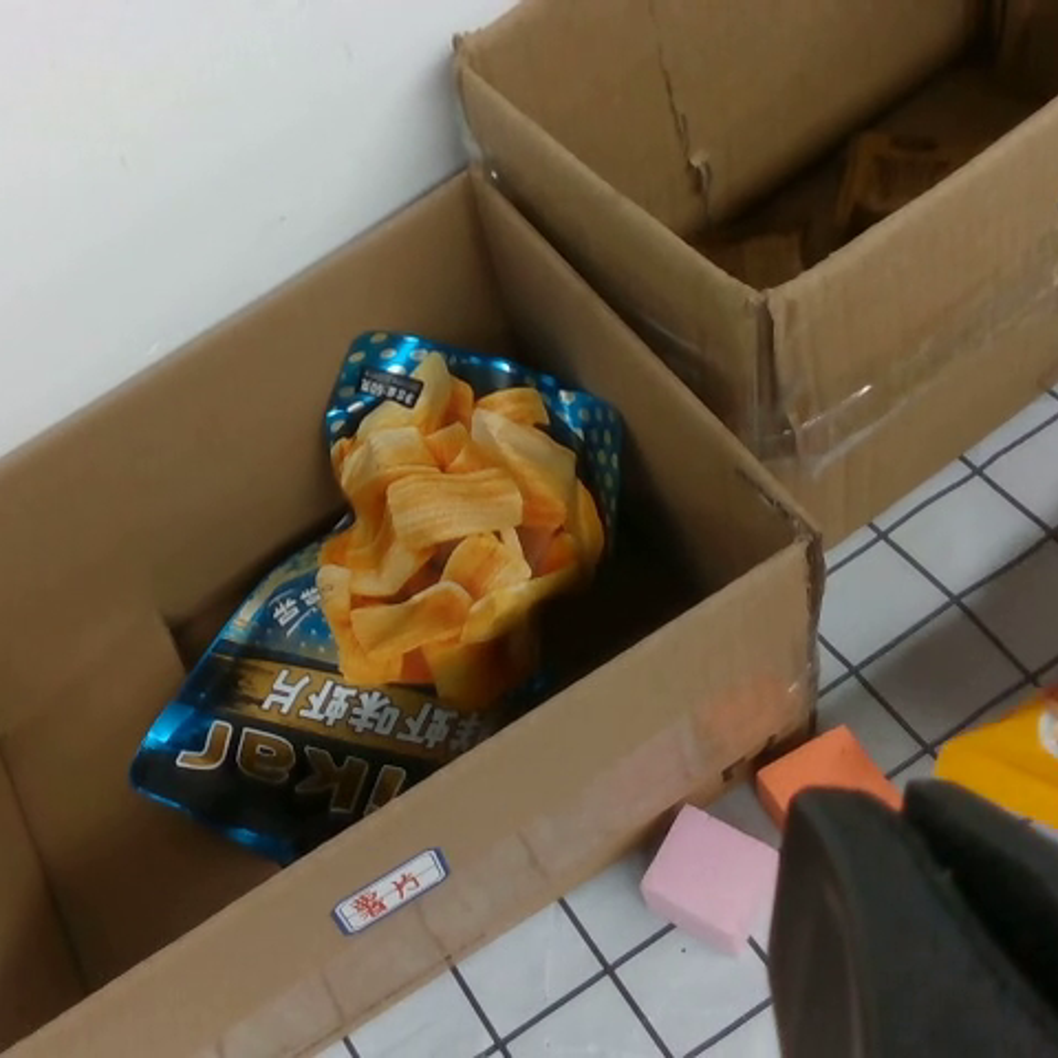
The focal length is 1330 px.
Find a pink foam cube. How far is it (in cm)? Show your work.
Pixel: (710, 880)
Opposite edges: (688, 933), (741, 831)
Size in the image = √((741 - 688)² + (933 - 831)²) = 115 px
True size ≈ 4.2 cm
Depth = focal length · true size / size in the image = 1330 · 4.2 / 115 = 48.6 cm
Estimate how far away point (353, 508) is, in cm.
55.5
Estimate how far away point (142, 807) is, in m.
0.56
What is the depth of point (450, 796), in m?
0.39
